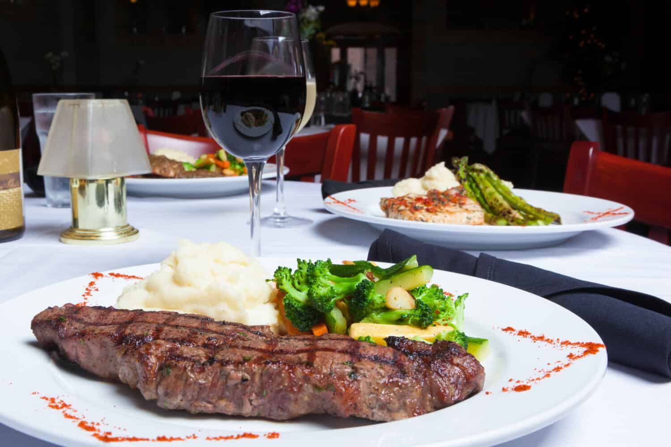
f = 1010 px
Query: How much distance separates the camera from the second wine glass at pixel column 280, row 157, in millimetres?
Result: 1025
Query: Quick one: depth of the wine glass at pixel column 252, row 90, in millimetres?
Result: 755
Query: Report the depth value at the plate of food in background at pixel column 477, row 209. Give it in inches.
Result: 35.5
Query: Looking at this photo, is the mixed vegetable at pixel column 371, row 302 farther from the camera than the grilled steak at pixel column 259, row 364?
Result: Yes
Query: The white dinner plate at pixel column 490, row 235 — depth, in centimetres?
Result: 81.7
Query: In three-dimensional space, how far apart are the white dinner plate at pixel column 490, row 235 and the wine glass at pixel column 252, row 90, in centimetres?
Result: 22.6
